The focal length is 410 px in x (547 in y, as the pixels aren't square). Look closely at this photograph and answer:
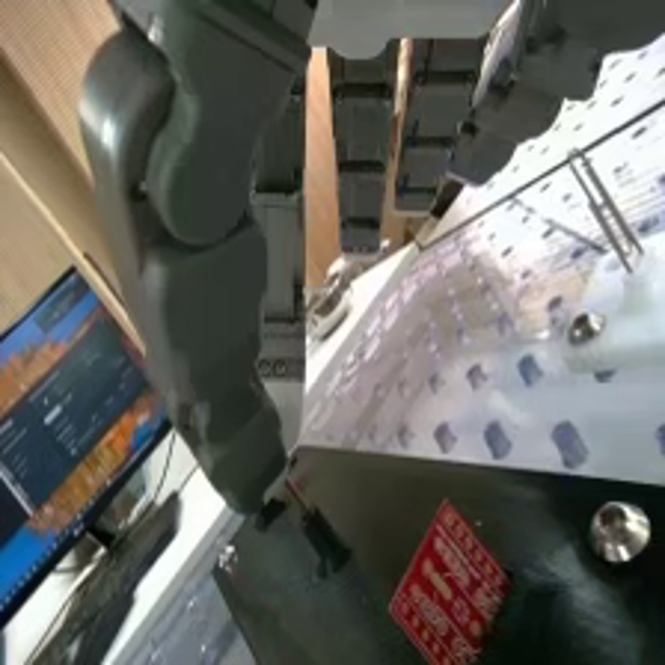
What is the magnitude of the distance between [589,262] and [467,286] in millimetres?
81

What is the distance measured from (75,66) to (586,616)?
2.756 metres

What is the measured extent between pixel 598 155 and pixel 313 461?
19.4 cm

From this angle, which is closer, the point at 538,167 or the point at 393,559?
the point at 393,559

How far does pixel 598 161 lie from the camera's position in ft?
0.688

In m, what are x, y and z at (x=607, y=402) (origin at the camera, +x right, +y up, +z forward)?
(0.071, -0.014, 0.107)

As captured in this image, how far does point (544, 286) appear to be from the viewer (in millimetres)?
169

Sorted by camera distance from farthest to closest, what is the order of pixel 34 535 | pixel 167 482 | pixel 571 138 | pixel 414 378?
pixel 167 482
pixel 34 535
pixel 571 138
pixel 414 378

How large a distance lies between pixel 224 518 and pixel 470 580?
51.0 cm

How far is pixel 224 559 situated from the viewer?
0.209m

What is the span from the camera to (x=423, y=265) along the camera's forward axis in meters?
0.332

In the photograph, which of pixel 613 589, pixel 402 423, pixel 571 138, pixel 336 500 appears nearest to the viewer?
pixel 613 589

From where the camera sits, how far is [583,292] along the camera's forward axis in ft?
0.478

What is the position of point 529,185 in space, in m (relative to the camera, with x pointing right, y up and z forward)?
(0.127, 0.072, 0.267)

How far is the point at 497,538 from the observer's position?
93mm

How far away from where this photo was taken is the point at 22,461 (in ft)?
2.529

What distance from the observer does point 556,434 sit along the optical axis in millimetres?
112

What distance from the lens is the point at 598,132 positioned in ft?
0.782

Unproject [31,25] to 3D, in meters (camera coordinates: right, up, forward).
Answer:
(-1.600, 1.207, 2.120)

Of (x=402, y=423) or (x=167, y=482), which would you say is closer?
(x=402, y=423)

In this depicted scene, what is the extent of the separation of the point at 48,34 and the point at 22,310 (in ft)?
3.661

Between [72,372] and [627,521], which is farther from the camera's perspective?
[72,372]

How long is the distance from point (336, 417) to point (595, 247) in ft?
0.500
